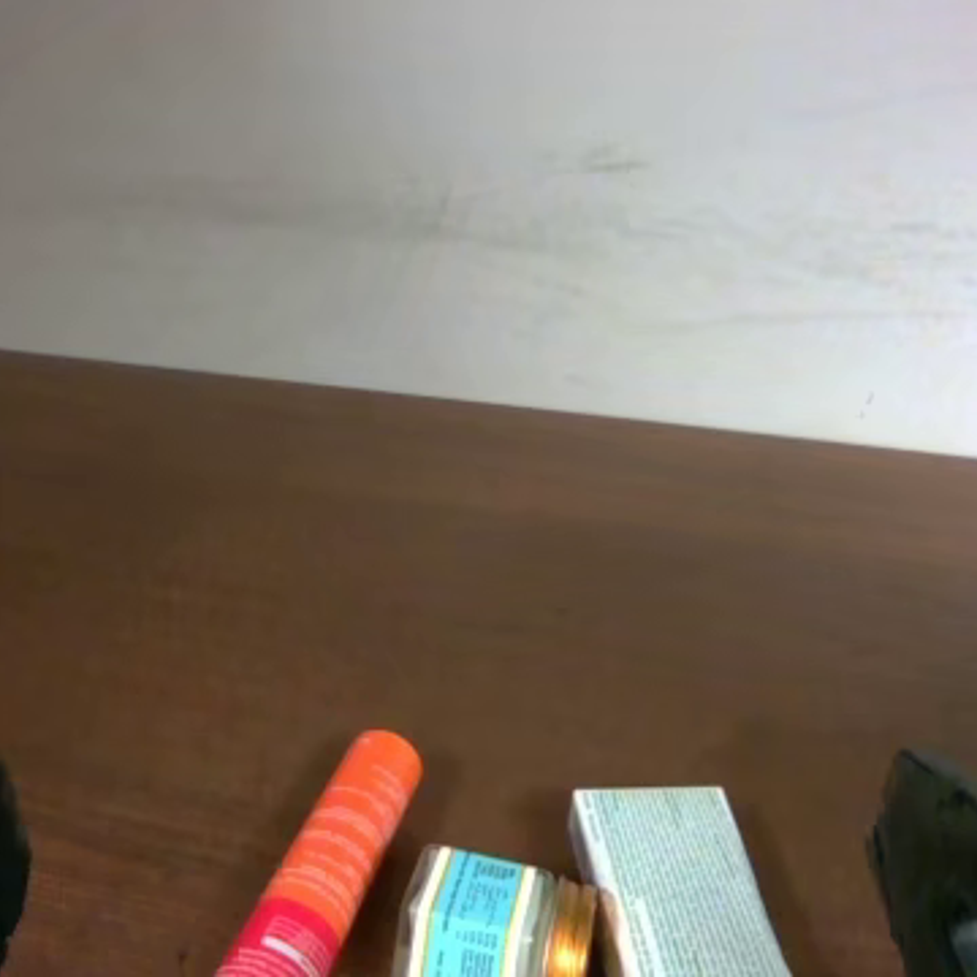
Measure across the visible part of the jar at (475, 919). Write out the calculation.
Actual span ≈ 5.3 cm
Edges: (402, 908), (592, 938)
Apparent span = sqrt((592 - 402)^2 + (938 - 908)^2) = 192 px
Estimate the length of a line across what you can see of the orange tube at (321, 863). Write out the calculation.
Actual span ≈ 2.5 cm
Edges: (293, 847), (365, 890)
Apparent span = sqrt((365 - 293)^2 + (890 - 847)^2) = 84 px
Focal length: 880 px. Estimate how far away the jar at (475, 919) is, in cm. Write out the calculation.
Depth = focal length * actual span / apparent span = 880 * 5.3 / 192 = 24.3 cm
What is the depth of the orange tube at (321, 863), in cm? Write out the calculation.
Depth = focal length * actual span / apparent span = 880 * 2.5 / 84 = 26.2 cm
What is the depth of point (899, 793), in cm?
9.1
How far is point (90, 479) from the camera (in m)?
0.528
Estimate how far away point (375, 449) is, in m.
0.577
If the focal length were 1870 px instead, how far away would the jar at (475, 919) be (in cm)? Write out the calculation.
Depth = focal length * actual span / apparent span = 1870 * 5.3 / 192 = 51.6 cm
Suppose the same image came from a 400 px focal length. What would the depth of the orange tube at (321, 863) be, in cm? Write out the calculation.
Depth = focal length * actual span / apparent span = 400 * 2.5 / 84 = 11.9 cm
